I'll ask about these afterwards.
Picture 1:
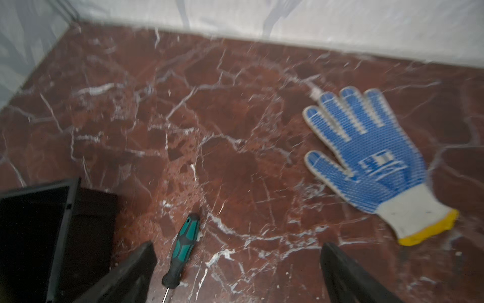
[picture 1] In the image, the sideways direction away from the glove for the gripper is left.
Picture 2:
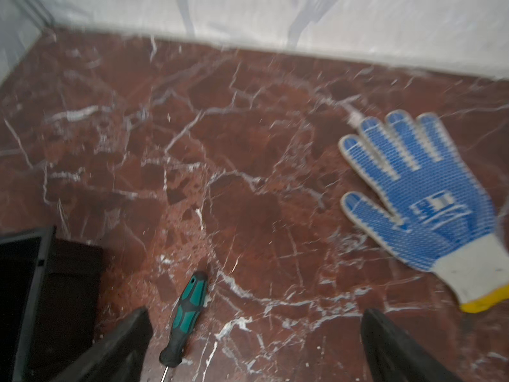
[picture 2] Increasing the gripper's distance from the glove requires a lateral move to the left.
